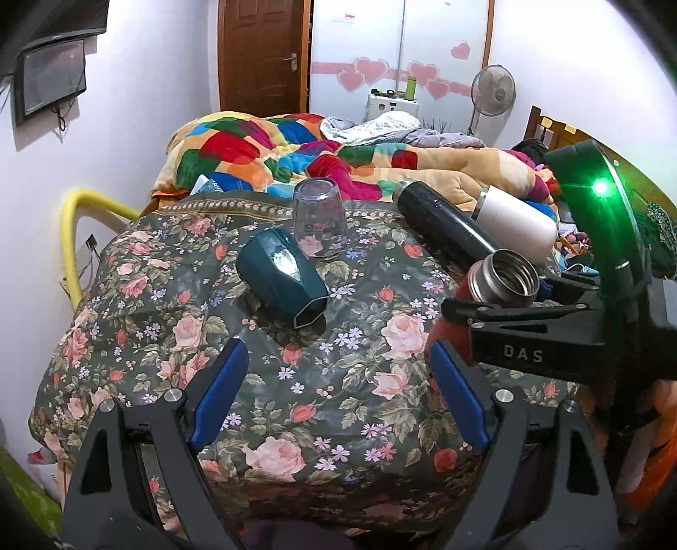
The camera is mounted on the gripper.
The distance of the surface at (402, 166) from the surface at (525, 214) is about 0.520 meters.
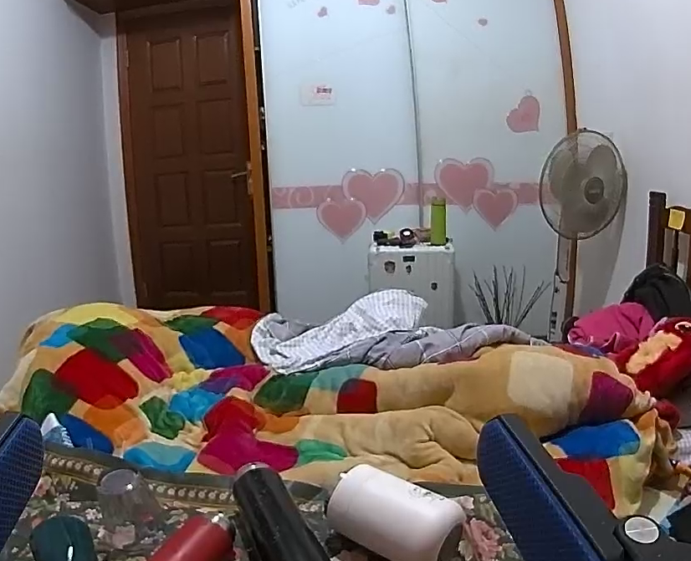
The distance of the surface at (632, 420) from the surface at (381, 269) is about 1.346 meters.
